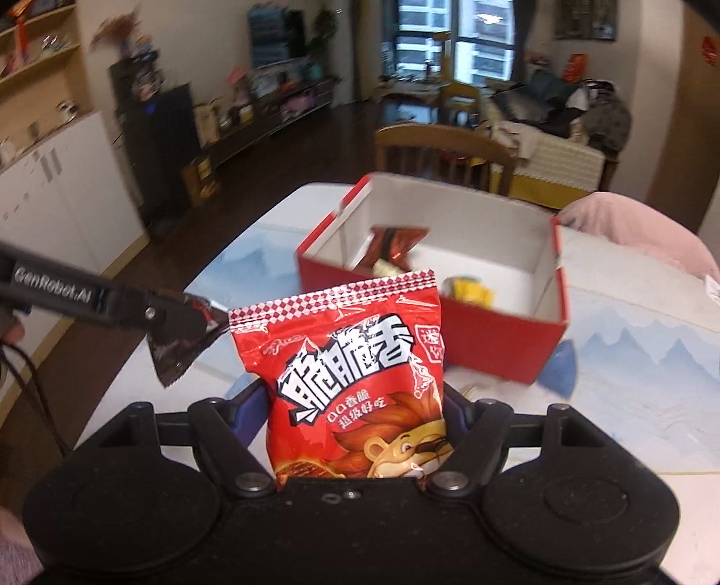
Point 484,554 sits 4 centimetres from the camera.
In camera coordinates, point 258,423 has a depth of 12 centimetres.
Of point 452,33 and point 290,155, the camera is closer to point 290,155.
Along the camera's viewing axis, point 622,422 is 28 centimetres out.
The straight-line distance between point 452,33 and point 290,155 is 318 centimetres.
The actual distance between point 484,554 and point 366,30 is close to 516 centimetres.
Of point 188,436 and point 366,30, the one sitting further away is point 366,30.
